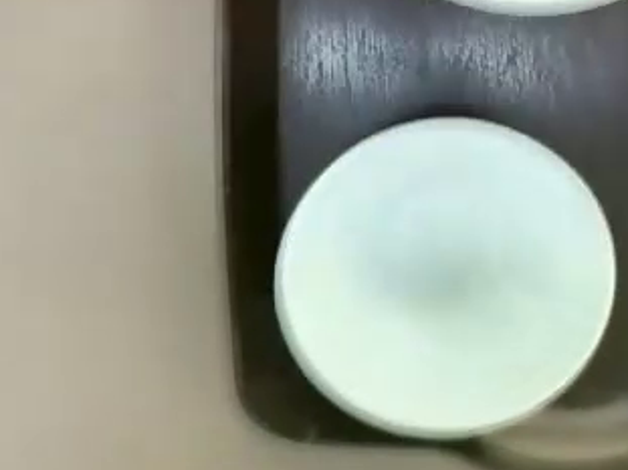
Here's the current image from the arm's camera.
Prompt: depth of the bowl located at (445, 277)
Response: 28.9 centimetres.

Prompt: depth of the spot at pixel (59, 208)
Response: 30.6 centimetres.

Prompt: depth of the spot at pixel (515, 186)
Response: 27.5 centimetres.

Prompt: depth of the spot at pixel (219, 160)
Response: 29.1 centimetres.

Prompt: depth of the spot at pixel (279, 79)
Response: 27.9 centimetres.

